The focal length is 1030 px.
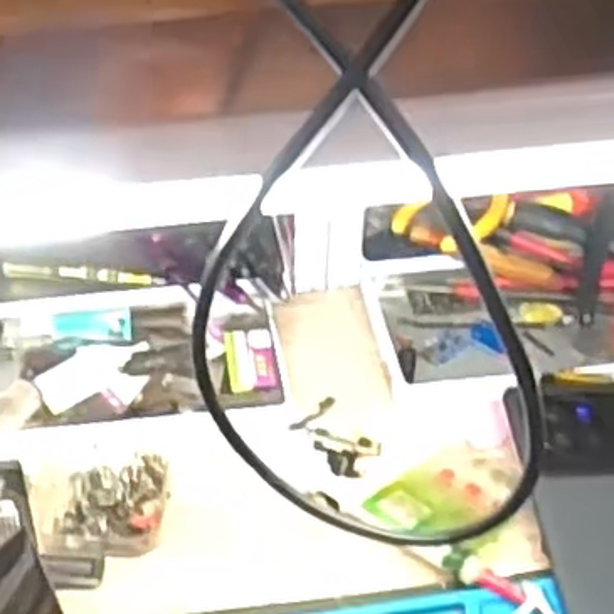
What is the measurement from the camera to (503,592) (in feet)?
1.476

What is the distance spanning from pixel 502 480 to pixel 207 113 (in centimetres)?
27.6

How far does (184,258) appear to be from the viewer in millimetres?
591

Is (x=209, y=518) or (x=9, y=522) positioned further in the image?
(x=209, y=518)

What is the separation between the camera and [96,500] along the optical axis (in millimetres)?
467

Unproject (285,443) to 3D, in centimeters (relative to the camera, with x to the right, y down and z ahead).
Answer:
(-1.2, 6.9, 52.0)

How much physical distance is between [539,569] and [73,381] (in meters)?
0.248

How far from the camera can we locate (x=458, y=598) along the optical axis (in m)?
0.451

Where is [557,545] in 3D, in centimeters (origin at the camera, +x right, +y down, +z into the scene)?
(10.8, 10.5, 46.9)

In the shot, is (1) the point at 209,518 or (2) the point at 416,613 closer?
(2) the point at 416,613

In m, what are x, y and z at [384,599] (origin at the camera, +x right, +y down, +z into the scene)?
(0.032, 0.127, 0.452)

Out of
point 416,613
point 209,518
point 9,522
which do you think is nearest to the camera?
point 9,522

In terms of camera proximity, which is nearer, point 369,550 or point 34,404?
point 369,550

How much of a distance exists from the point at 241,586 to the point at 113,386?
0.439ft

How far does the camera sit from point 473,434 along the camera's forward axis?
0.526 metres

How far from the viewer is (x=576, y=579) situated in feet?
1.502

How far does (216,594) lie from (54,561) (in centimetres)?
7.5

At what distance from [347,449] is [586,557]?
0.120 meters

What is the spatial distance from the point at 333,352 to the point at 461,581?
147mm

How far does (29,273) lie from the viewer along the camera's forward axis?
58.9 cm

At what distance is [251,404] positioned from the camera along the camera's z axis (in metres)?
0.536

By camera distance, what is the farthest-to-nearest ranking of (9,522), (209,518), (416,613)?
1. (209,518)
2. (416,613)
3. (9,522)

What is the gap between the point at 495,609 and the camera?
444 mm
